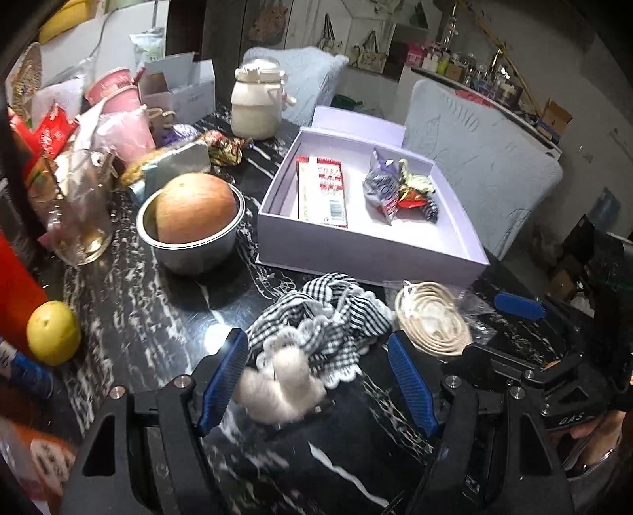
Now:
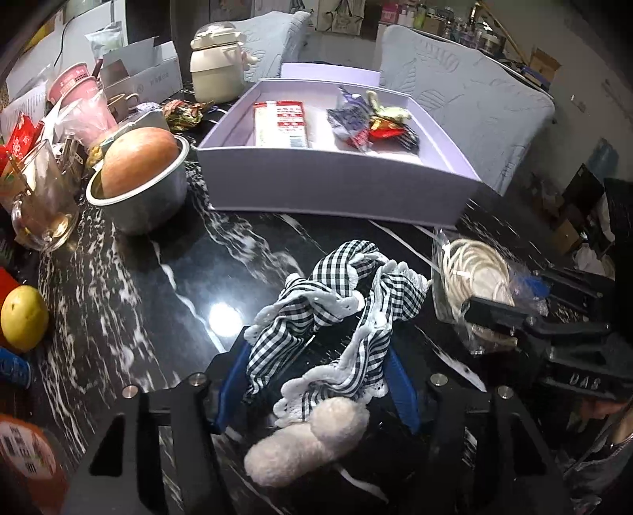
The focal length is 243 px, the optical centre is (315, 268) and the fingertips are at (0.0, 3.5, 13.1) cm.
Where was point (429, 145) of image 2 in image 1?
[447, 219]
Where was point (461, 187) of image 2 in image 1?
[471, 268]
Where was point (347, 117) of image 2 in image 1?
[381, 186]
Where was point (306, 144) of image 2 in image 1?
[344, 210]
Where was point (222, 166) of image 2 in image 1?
[275, 230]
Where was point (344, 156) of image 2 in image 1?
[380, 240]
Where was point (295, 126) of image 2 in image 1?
[335, 190]
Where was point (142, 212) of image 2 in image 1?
[196, 258]
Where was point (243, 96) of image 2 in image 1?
[287, 148]
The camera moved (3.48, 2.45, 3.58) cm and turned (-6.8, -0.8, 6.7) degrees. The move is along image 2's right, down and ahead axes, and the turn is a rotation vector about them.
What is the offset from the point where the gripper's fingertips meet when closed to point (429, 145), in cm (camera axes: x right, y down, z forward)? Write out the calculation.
Same point in image 1: (447, 219)
Lens distortion: too large to triangulate
Estimated depth ≈ 23.3 cm
Right of the camera ≈ 13.2 cm
Down from the camera ≈ -14.2 cm
From the fingertips = (right, down, depth) − fingertips = (13.2, -14.2, 23.3) − (0.0, 3.5, 13.1) = (13.2, -17.7, 10.2) cm
Is that point where the fingertips would close? no
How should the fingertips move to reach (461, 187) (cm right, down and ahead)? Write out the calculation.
Same point in image 1: (471, 268)
Lens distortion: too large to triangulate
Estimated depth ≈ 16.0 cm
Right of the camera ≈ 11.6 cm
Down from the camera ≈ -6.4 cm
From the fingertips = (right, down, depth) − fingertips = (11.6, -6.4, 16.0) − (0.0, 3.5, 13.1) = (11.6, -9.9, 2.9) cm
Is that point where the fingertips would close? no
